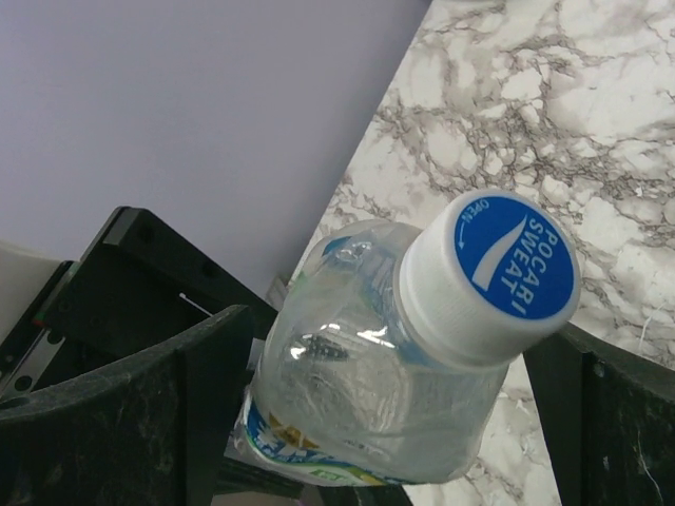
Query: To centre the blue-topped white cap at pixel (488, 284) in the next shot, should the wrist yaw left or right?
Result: right
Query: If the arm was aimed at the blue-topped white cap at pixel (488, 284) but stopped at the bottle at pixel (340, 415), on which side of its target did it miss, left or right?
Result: left
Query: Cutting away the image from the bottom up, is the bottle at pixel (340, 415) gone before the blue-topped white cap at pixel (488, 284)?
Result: yes
